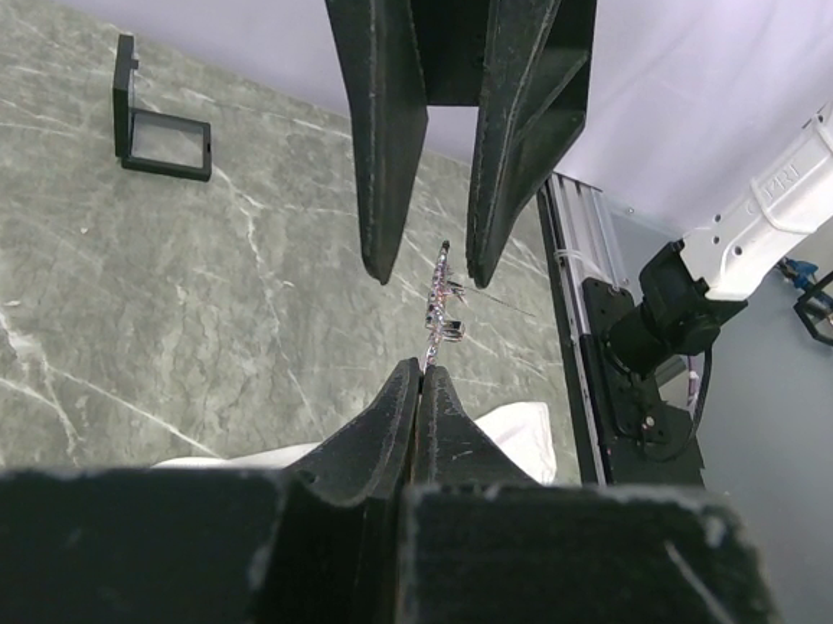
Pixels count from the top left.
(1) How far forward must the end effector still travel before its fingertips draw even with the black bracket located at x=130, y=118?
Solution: 318 mm
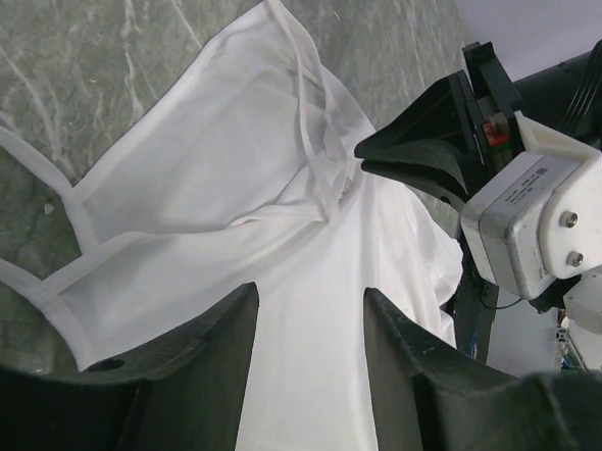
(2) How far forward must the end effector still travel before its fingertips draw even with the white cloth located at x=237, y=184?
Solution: 109 mm
